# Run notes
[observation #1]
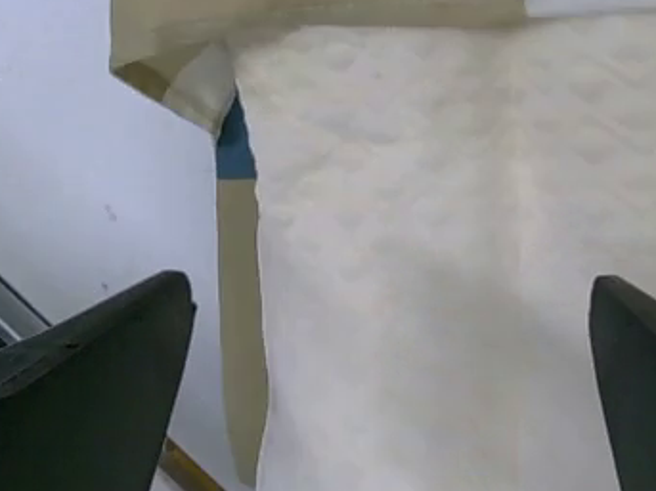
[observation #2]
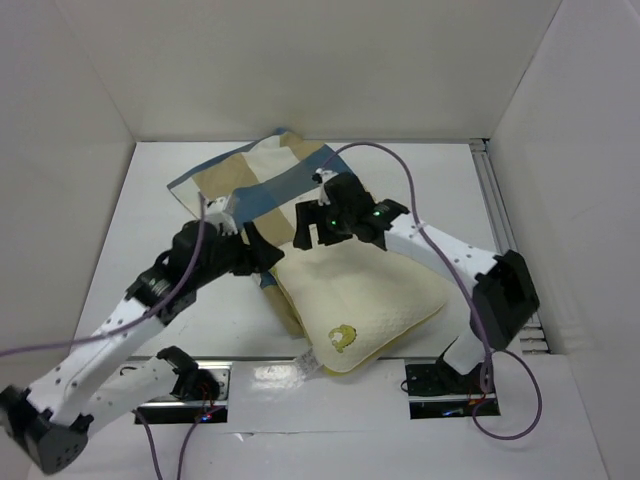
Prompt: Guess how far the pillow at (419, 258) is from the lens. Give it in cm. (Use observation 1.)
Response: 22.1

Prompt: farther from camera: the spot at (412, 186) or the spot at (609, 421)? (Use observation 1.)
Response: spot at (412, 186)

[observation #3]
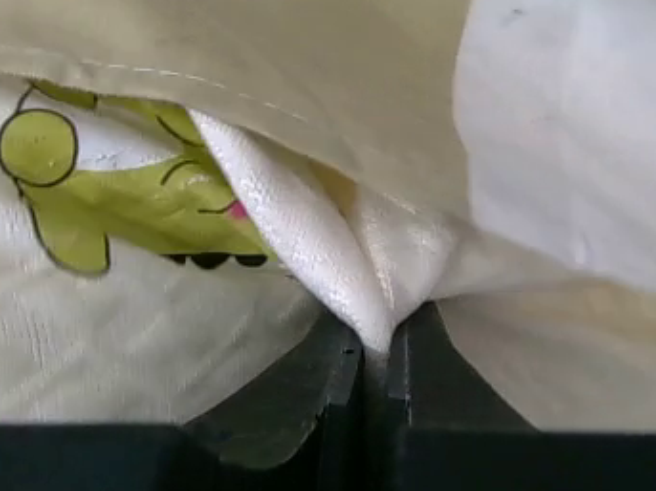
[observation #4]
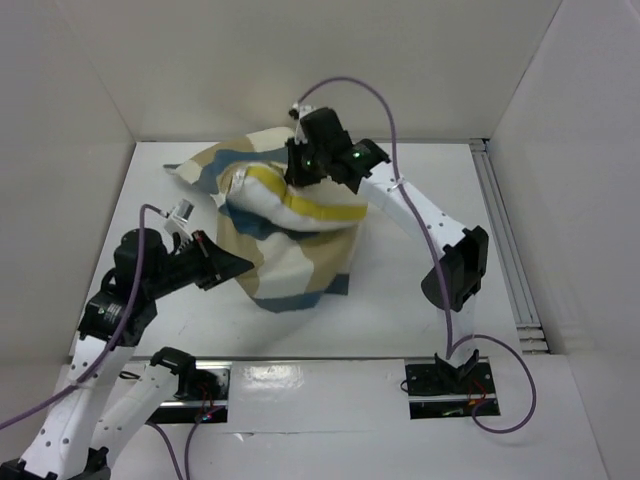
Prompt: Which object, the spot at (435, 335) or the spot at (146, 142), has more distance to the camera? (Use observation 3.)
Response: spot at (146, 142)

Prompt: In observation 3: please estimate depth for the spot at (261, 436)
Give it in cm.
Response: 7.5

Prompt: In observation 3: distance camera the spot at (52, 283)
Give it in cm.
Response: 13.4

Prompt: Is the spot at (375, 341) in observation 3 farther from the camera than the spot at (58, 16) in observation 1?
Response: No.

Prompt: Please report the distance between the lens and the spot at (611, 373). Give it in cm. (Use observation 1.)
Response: 13.0

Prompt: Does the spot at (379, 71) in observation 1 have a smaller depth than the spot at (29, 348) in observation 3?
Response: No.

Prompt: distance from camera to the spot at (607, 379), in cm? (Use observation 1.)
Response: 13.1

